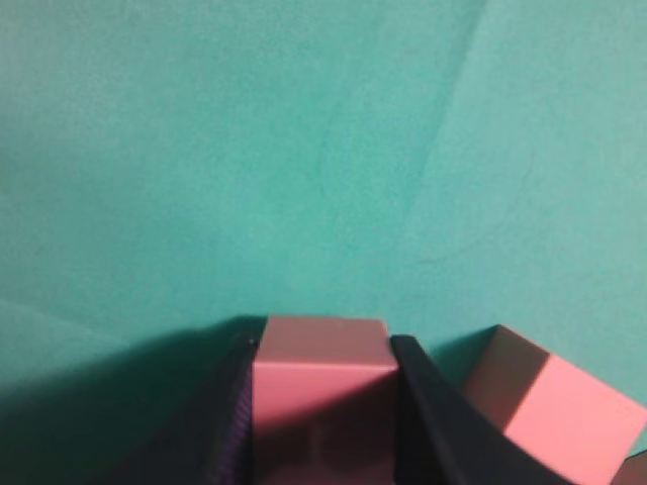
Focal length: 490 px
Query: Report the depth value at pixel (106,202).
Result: 140 mm
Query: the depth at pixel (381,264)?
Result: 145 mm
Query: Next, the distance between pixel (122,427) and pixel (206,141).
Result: 85 mm
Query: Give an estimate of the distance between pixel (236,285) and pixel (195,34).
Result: 71 mm
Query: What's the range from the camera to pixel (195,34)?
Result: 138 mm
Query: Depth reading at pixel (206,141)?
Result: 140 mm
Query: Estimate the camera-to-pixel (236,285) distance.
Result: 143 mm
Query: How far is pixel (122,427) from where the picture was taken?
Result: 143 mm
